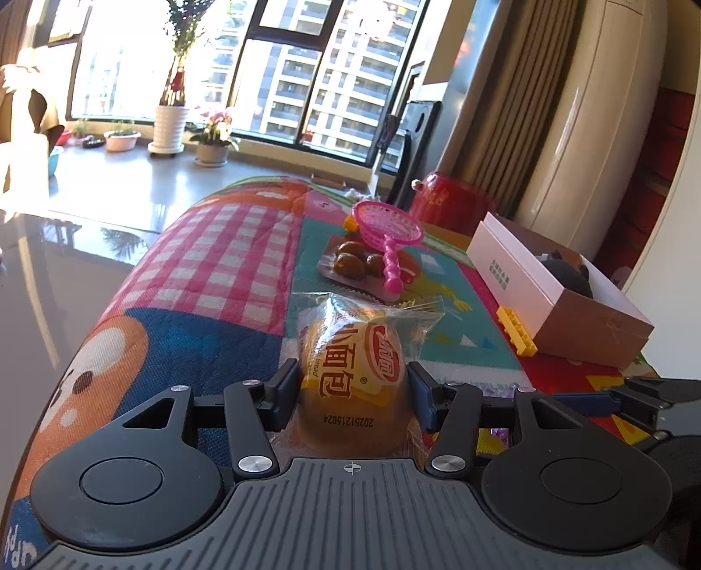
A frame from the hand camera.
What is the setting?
It is a bright indoor room with large windows facing tall buildings.

camera to the tall potted plant located at 168,127 distance pls
No need to be exact.
About 7 feet.

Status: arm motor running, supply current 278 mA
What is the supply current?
278 mA

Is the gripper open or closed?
Partly open, around a packet

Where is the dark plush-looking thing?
It is in the open cardboard box on the right.

